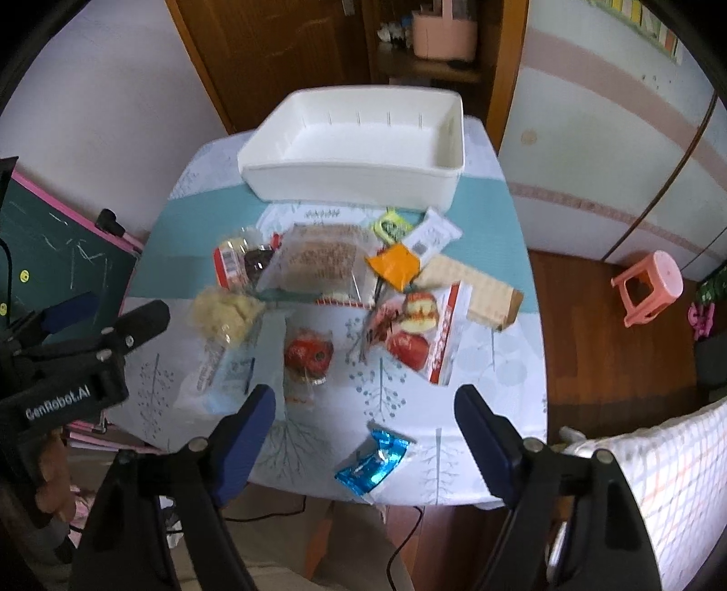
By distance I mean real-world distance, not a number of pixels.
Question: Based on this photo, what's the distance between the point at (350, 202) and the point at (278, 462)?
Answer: 345 millimetres.

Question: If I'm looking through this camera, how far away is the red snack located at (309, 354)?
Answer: 267 millimetres.

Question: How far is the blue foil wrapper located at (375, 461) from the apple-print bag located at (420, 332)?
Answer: 130 millimetres.

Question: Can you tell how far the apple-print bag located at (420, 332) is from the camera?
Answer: 239 millimetres.

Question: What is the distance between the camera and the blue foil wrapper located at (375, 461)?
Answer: 237 millimetres.

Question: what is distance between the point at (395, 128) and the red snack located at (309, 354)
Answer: 447 millimetres.

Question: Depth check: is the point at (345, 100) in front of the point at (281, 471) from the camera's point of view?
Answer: No.

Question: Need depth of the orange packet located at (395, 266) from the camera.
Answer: 285 millimetres.

